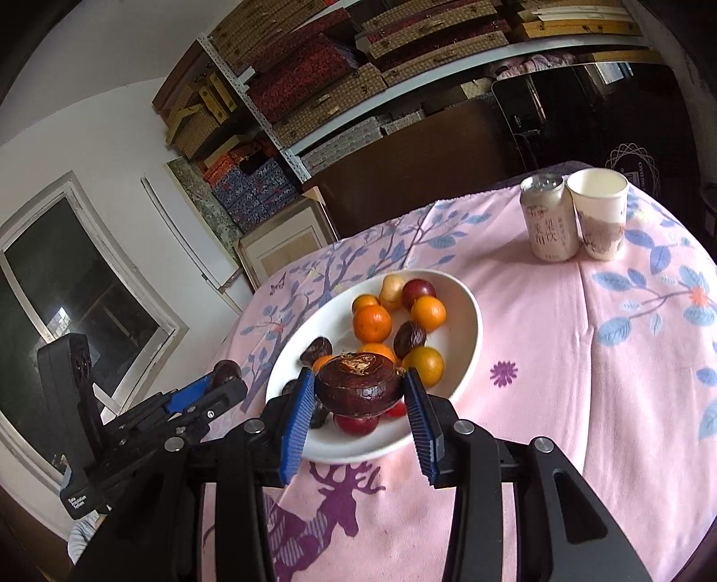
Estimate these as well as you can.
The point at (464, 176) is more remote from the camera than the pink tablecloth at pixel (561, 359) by 75.1 centimeters.
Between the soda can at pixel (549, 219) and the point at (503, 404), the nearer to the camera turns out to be the point at (503, 404).
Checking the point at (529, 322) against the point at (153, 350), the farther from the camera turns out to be the point at (153, 350).
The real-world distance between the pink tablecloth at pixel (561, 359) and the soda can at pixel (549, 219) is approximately 14.4 centimeters.
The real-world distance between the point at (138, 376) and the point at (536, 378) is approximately 152.1 centimeters.
